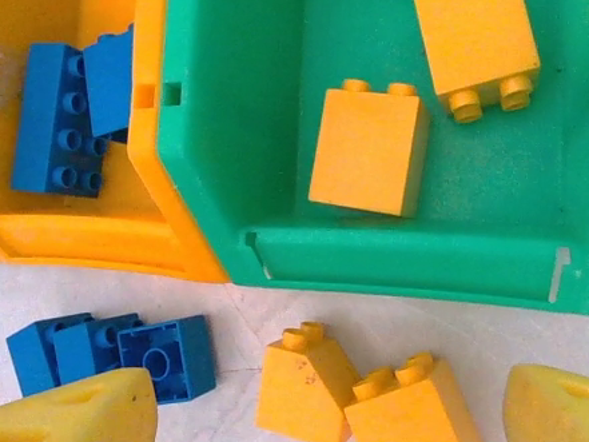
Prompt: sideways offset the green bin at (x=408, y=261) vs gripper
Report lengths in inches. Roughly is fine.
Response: 1 in right.

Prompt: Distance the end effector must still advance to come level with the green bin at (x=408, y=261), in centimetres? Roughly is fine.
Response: 6 cm in the pointing direction.

